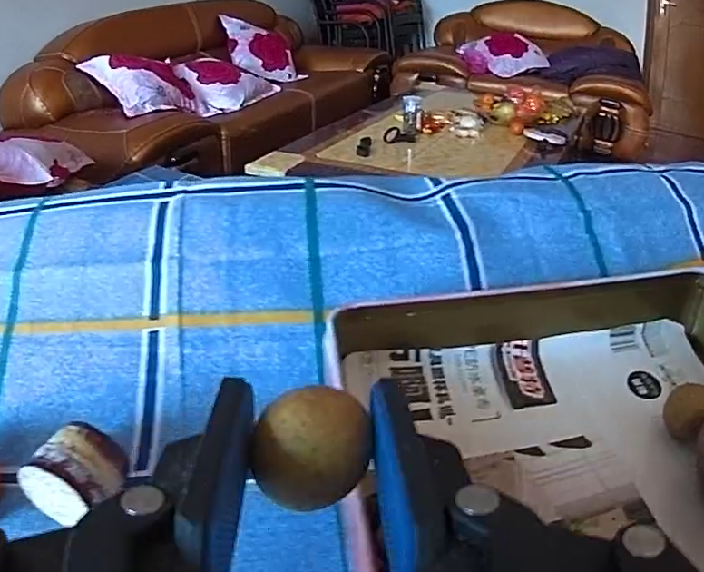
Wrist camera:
- true distance the round yellow-green fruit at [310, 448] to the small brownish fruit at [689, 409]: 18 cm
- nearer of point [57, 418] and the round yellow-green fruit at [310, 448]: the round yellow-green fruit at [310, 448]
- camera depth of point [423, 484]: 9 cm
- depth at the pink tin box at [517, 311]: 24 cm
- distance from camera to the small brownish fruit at [689, 409]: 20 cm
- camera depth of point [289, 51]: 302 cm
- depth gap the blue plaid cloth at [145, 289] vs point [115, 518]: 18 cm
- deeper of point [99, 242] and point [33, 69]: point [33, 69]
